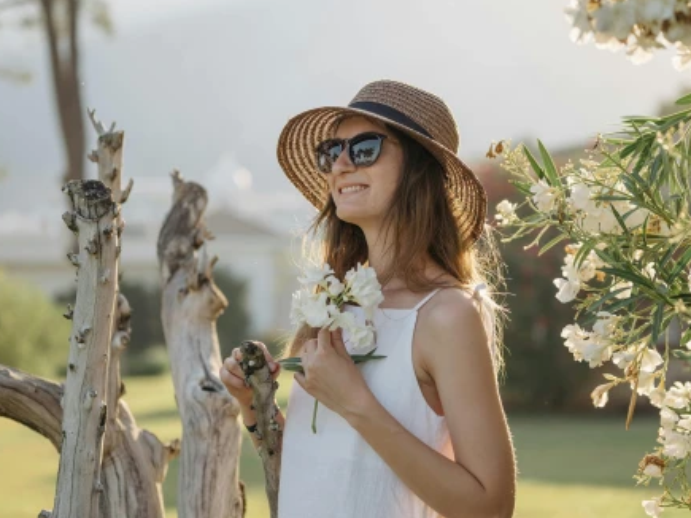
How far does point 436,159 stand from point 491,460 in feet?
2.46

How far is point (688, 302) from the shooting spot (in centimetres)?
236

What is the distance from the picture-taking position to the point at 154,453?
3.95 m

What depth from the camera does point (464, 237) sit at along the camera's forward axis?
2751mm

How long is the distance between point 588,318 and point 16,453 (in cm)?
974

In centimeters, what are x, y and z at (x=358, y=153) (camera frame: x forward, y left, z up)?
(263, -3, 22)

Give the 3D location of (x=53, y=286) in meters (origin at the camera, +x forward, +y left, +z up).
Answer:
(41.64, 9.71, -0.92)

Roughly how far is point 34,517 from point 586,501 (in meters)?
3.81

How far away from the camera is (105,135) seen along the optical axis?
355 centimetres

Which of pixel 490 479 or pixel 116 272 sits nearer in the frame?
pixel 490 479

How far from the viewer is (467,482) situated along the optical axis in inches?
87.9

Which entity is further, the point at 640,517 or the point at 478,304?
the point at 640,517

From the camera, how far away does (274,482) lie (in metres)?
3.02

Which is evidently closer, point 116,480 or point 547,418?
point 116,480

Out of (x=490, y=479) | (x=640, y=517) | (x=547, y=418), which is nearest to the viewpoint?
(x=490, y=479)

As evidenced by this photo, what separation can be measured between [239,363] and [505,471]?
0.66 meters

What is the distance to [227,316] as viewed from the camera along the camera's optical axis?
23132mm

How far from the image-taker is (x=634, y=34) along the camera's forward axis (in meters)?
1.88

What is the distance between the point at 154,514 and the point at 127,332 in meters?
0.56

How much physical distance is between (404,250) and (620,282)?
456 millimetres

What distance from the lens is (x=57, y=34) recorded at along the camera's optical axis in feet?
79.4

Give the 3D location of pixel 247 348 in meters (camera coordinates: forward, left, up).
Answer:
(2.60, 0.20, -0.19)

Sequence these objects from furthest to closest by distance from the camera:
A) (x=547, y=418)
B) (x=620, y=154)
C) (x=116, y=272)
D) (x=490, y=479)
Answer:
(x=547, y=418), (x=116, y=272), (x=620, y=154), (x=490, y=479)
